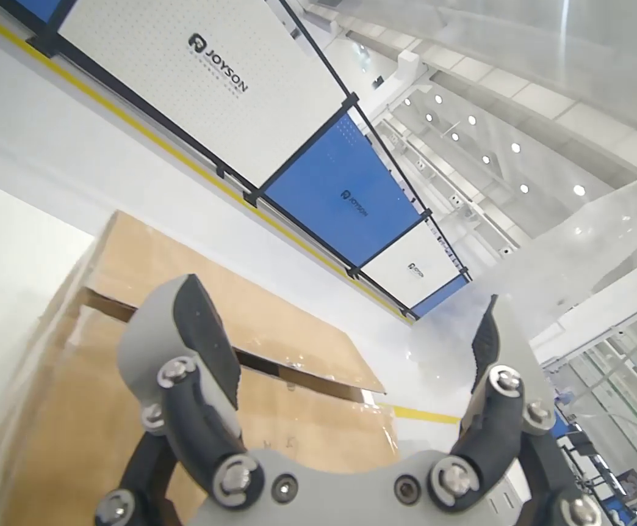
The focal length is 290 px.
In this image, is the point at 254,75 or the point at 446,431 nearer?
the point at 254,75

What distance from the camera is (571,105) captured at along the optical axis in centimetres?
430.2

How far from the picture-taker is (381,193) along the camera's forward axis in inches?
112.03

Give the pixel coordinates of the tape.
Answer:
[619, 236]

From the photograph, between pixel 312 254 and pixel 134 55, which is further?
pixel 312 254

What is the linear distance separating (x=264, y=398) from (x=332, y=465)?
8.5 cm

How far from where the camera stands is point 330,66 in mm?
2059

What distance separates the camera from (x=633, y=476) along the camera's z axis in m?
3.81

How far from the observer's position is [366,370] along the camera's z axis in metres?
0.35

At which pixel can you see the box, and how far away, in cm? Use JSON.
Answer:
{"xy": [71, 388], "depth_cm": 12.6}

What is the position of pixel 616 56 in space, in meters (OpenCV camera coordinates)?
(3.943, -2.808, 3.301)

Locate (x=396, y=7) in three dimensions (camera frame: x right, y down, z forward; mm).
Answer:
(1581, -5299, 5996)

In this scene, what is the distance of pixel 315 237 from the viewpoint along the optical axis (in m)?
3.07

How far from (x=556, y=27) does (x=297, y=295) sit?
5407 mm

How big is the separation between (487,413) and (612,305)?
21.188 ft

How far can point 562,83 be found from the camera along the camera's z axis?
427.9 centimetres

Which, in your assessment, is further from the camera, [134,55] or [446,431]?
[446,431]

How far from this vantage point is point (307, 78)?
2.06m

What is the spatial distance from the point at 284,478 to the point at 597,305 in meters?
6.55
